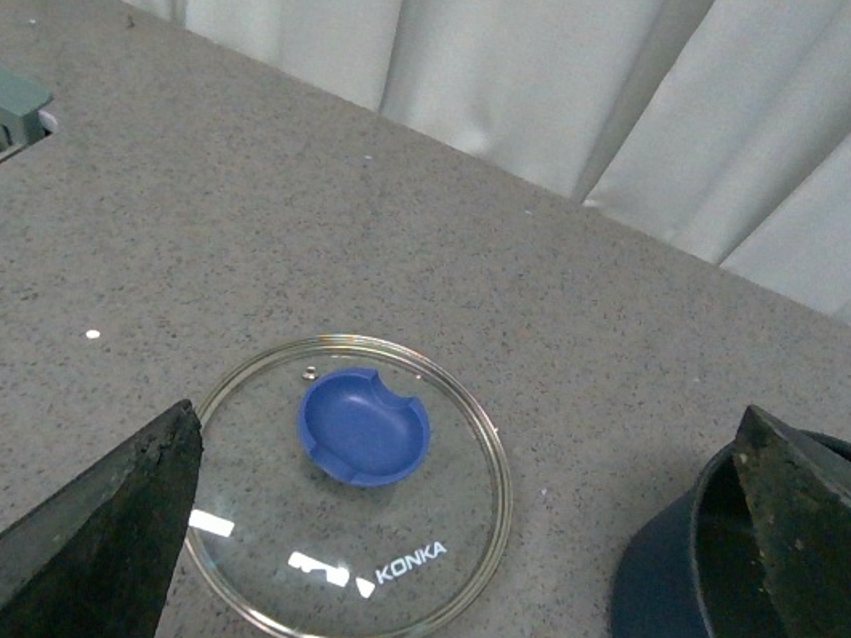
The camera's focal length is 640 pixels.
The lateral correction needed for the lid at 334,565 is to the left.
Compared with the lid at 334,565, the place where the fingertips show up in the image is higher.
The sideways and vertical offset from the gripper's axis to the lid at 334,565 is 42 millimetres left and 183 millimetres down.
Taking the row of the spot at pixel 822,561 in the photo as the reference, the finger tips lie above it.
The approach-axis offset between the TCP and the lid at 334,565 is 118 millimetres.
